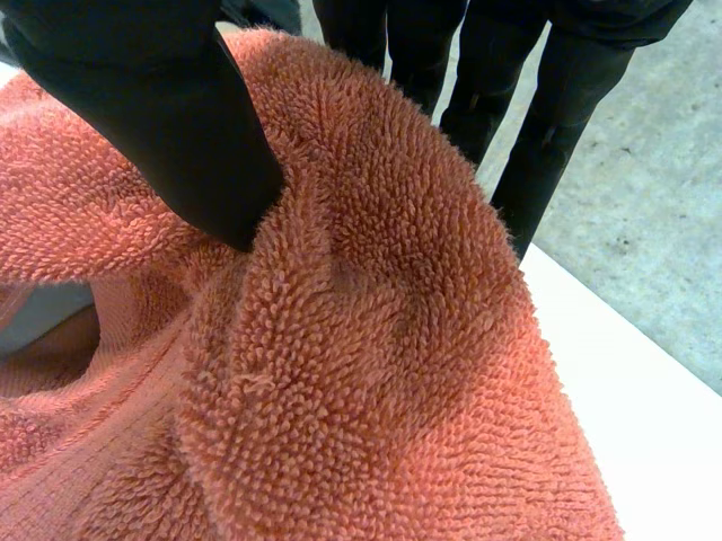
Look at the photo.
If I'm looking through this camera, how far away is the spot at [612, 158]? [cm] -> 57.7
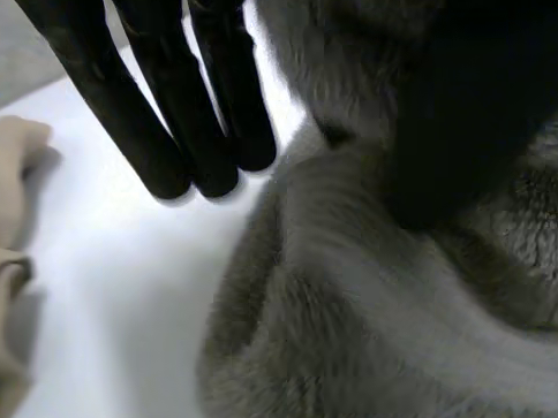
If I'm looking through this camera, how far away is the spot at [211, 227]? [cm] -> 21.6
